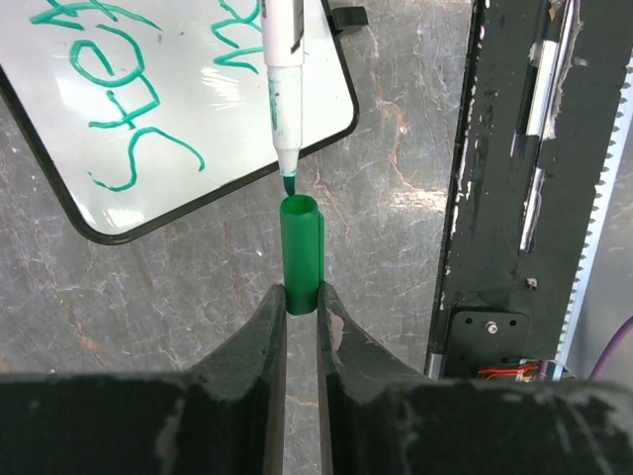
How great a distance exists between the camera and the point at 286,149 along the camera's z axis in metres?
0.111

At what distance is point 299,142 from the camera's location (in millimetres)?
111

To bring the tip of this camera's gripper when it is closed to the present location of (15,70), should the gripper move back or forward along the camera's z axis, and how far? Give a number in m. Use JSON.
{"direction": "forward", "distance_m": 0.040}

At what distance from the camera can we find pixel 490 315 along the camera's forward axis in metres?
0.389

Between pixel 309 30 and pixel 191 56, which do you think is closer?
pixel 191 56

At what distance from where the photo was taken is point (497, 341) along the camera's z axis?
0.401 metres

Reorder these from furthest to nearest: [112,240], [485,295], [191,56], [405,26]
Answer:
[485,295] → [405,26] → [191,56] → [112,240]

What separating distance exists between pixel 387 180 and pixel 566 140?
0.475 ft

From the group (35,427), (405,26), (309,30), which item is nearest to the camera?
(35,427)

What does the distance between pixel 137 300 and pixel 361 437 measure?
0.409 m

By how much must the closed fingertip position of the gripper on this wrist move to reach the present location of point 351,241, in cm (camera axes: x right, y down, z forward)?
(3.6, -1.5, 22.9)

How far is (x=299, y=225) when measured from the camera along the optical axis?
0.392ft

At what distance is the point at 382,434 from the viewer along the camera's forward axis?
0.033 metres

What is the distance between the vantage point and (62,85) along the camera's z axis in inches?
7.92

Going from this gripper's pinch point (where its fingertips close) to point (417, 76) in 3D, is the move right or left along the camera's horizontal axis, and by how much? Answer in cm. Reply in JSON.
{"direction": "right", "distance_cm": 8.4}

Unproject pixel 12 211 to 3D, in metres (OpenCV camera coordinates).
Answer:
(-0.273, -0.023, 0.374)

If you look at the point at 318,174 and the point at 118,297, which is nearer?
the point at 318,174

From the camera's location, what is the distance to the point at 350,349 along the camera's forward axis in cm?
8.8

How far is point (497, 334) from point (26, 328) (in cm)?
45.6

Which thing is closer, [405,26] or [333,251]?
[405,26]

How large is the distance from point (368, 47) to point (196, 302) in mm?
267

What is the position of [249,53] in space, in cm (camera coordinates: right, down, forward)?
(-4.1, -11.3, 26.2)

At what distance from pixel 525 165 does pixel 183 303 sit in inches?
12.77

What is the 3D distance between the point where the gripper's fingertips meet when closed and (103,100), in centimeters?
14.9

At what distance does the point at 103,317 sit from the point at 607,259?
46.6cm

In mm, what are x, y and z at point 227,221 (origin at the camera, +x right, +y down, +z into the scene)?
(-78, -14, 374)

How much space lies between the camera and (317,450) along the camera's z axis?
32 mm
